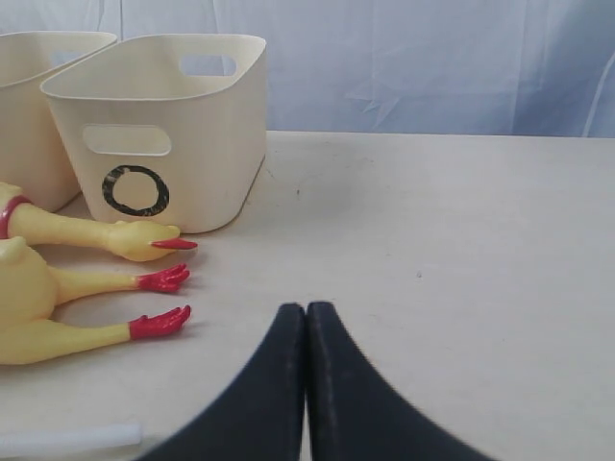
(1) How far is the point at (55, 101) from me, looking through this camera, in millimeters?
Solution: about 405 millimeters
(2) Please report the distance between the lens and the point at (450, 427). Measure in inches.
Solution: about 11.8 inches
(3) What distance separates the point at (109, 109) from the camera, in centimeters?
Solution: about 39.7 centimeters
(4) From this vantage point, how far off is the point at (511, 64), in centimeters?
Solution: about 71.1 centimeters
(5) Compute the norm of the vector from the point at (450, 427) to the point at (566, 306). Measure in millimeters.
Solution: about 157 millimeters
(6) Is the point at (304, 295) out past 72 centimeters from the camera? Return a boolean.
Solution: false
